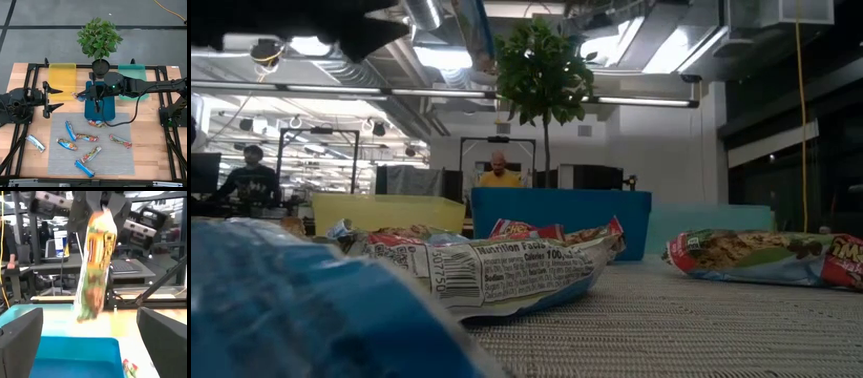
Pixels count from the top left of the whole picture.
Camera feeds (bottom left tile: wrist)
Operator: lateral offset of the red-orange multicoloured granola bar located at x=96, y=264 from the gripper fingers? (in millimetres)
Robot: 12mm right
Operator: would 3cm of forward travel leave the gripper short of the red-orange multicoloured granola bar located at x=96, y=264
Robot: yes
